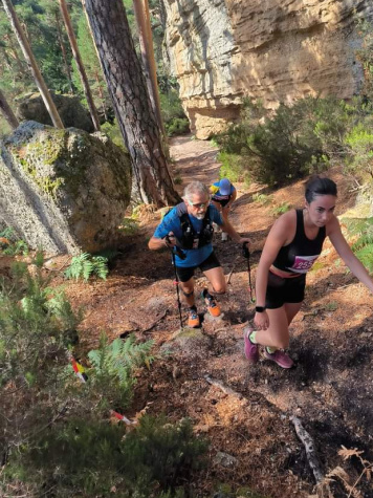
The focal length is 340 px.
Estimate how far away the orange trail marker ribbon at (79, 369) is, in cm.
270.9
